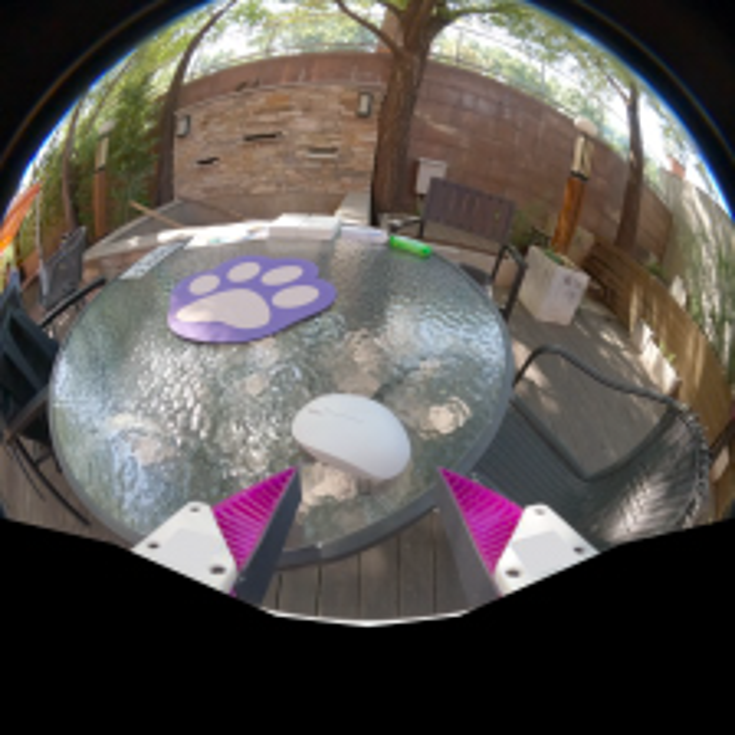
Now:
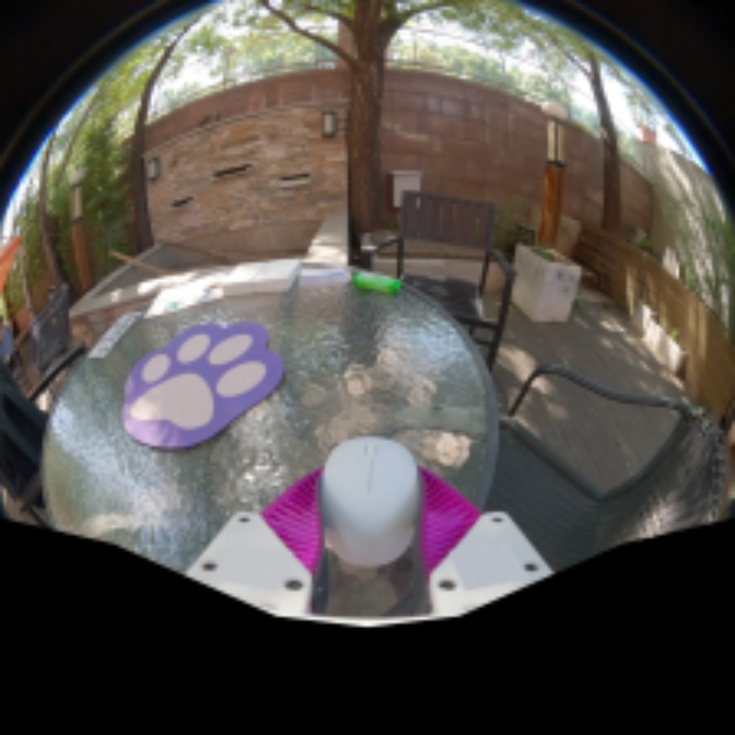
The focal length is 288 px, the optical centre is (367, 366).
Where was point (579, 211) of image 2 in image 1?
[595, 225]
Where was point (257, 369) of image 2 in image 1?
[310, 291]
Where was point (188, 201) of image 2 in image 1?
[214, 161]
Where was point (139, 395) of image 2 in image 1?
[186, 303]
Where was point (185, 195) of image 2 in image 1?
[211, 155]
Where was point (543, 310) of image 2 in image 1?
[547, 310]
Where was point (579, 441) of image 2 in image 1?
[567, 435]
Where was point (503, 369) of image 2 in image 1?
hidden
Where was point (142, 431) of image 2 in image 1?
[189, 330]
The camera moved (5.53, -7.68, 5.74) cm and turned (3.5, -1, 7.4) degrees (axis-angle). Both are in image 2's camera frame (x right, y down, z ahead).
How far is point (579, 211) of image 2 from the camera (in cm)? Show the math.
Match in image 1: (595, 225)
Lens distortion: too large to triangulate
Depth by eye ≈ 286.2 cm
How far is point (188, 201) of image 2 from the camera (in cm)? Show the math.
Match in image 1: (214, 161)
Lens distortion: too large to triangulate
Depth by eye ≈ 250.1 cm
